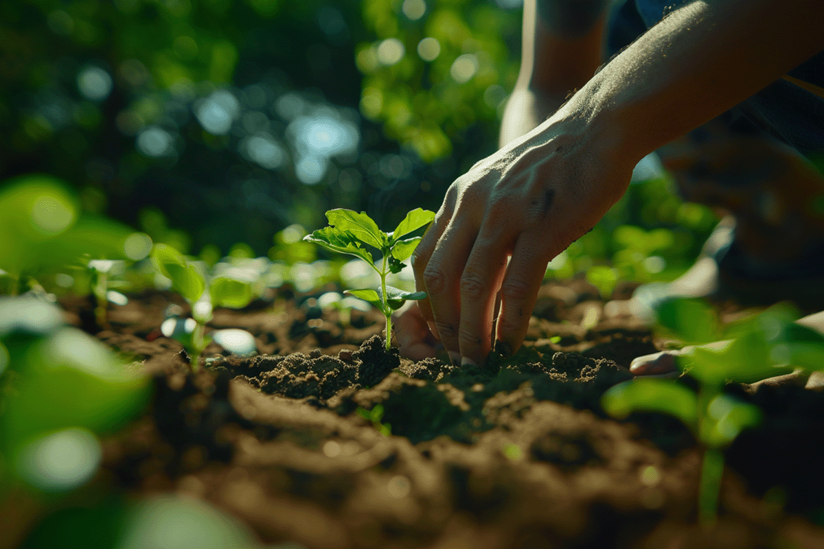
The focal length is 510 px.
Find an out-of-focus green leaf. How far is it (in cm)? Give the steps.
Location: (651, 399)
Edge pixels: (602, 396), (697, 403)
Size in the image = √((697 − 602)² + (403 − 396)²) = 95 px
Physical size ≈ 4.5 cm
Distance = focal length × physical size ÷ size in the image = 510 × 4.5 ÷ 95 = 24.2 cm
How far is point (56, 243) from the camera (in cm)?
23.4
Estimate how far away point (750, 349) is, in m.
0.236
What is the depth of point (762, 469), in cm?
28.9
